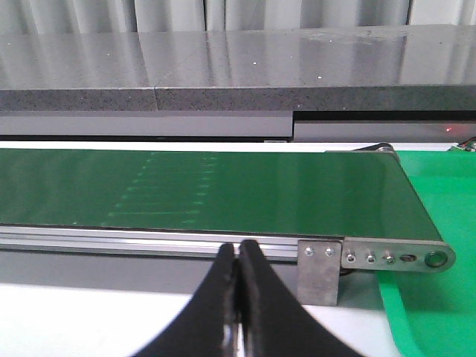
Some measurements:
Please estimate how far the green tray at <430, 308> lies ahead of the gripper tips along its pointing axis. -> 15.0cm
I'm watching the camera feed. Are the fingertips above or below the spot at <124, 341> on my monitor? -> above
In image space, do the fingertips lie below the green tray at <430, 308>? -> no
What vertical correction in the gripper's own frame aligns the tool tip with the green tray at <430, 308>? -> down 14.4cm
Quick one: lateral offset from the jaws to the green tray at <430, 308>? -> right 15.7cm
